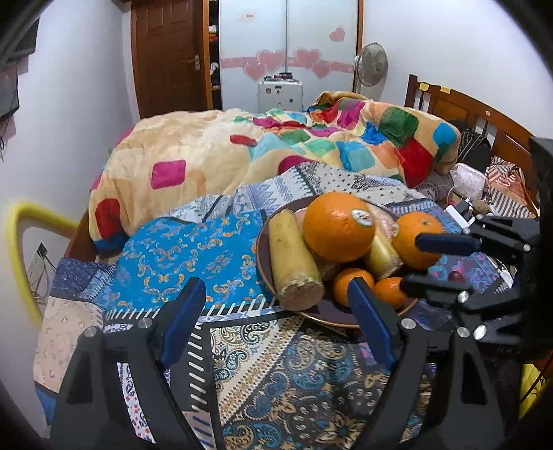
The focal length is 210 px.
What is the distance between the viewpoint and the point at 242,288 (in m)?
0.205

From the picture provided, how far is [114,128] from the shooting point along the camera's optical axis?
1.483 metres

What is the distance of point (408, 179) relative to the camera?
552mm

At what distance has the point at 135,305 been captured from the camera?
17.8cm

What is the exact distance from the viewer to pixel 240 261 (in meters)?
0.229

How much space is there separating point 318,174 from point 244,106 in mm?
1696

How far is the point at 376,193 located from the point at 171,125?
635mm

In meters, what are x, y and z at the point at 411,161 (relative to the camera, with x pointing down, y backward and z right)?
(-0.195, -0.555, 0.424)

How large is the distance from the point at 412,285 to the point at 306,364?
0.102m

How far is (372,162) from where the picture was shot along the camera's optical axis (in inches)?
21.44

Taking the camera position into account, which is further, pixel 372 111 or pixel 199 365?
pixel 372 111

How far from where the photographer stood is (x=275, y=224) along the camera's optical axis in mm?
216

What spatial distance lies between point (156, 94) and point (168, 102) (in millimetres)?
196

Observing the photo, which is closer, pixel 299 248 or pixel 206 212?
pixel 299 248

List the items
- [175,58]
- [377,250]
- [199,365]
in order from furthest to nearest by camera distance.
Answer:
1. [175,58]
2. [377,250]
3. [199,365]

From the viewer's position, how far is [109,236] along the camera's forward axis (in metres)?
0.436

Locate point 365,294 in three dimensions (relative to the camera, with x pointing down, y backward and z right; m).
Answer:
(0.034, -0.092, 0.042)

